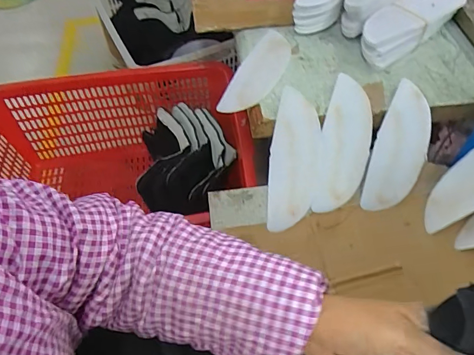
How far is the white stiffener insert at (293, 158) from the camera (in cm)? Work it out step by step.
Edge pixels: (290, 86), (280, 231)
Actual size ≈ 21.2 cm
Size in pixels = √((290 − 280)² + (231 − 86)²) = 145 px
Focal length ≈ 390 px
Depth = focal length × actual size ÷ size in pixels = 390 × 21.2 ÷ 145 = 57.0 cm
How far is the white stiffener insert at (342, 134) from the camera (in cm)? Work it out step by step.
Edge pixels: (344, 73), (325, 212)
Actual size ≈ 20.8 cm
Size in pixels = √((344 − 325)² + (212 − 73)²) = 140 px
Depth = focal length × actual size ÷ size in pixels = 390 × 20.8 ÷ 140 = 57.9 cm
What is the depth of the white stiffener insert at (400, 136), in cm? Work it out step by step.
Edge pixels: (409, 80), (372, 210)
Actual size ≈ 20.1 cm
Size in pixels = √((409 − 372)² + (210 − 80)²) = 135 px
Depth = focal length × actual size ÷ size in pixels = 390 × 20.1 ÷ 135 = 58.1 cm
